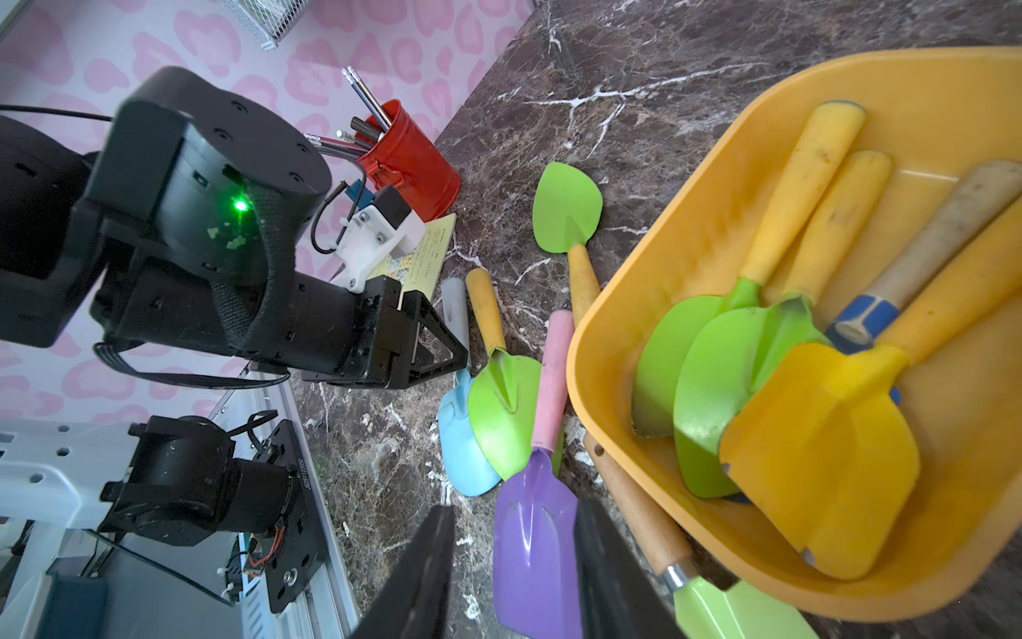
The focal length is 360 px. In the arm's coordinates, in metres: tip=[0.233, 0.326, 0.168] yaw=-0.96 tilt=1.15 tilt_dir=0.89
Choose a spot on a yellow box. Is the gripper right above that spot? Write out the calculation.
Yellow box: at (681, 231)
Spot straight below the gripper: (650, 560)
Error right in the image ≈ 0.067 m
Error up in the image ≈ 0.158 m
Image right, in the arm's axes = (cos(yaw), sin(yaw)) = (cos(-0.96), sin(-0.96)) = (0.574, -0.819)
Image up, in the arm's axes = (-sin(yaw), cos(yaw)) = (0.819, 0.574)
Move = error right * image right + error up * image up = 0.067 * (0.574, -0.819) + 0.158 * (0.819, 0.574) = (0.168, 0.036) m
Goal = tip + move = (0.233, 0.326) + (0.168, 0.036) = (0.401, 0.362) m
Length of the move = sqrt(0.168^2 + 0.036^2) = 0.172 m
Lined up (within 0.02 m)? 0.172 >= 0.02, so no
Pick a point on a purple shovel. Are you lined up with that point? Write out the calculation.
Purple shovel: at (535, 553)
Spot straight below the gripper: (650, 560)
Error right in the image ≈ -0.065 m
Error up in the image ≈ 0.004 m
Image right, in the arm's axes = (cos(yaw), sin(yaw)) = (cos(-0.96), sin(-0.96)) = (0.574, -0.819)
Image up, in the arm's axes = (-sin(yaw), cos(yaw)) = (0.819, 0.574)
Move = error right * image right + error up * image up = -0.065 * (0.574, -0.819) + 0.004 * (0.819, 0.574) = (-0.034, 0.056) m
Goal = tip + move = (0.233, 0.326) + (-0.034, 0.056) = (0.199, 0.382) m
Length of the move = sqrt((-0.034)^2 + 0.056^2) = 0.066 m
Lined up (within 0.02 m)? 0.066 >= 0.02, so no
